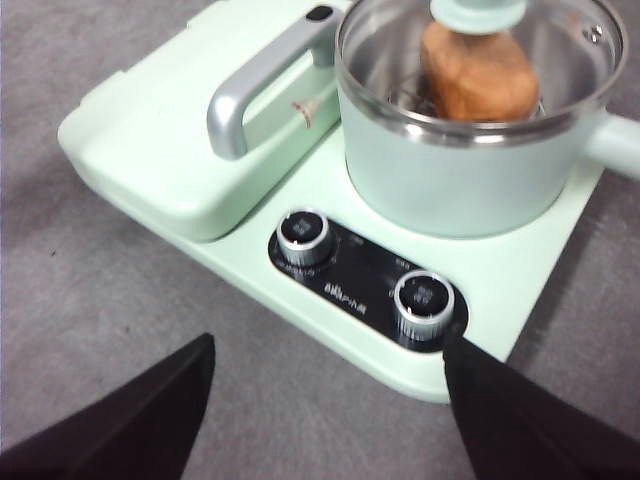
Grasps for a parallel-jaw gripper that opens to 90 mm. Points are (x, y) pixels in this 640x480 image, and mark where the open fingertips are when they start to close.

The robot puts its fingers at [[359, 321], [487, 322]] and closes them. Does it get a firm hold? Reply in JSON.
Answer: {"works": true}

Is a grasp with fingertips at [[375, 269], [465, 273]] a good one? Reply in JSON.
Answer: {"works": false, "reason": "slips"}

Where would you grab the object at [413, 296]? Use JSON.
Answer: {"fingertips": [[374, 299], [469, 319]]}

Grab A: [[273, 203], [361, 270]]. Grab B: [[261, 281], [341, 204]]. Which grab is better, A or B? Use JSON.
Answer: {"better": "A", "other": "blocked"}

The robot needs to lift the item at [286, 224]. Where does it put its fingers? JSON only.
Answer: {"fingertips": [[262, 218], [352, 271]]}

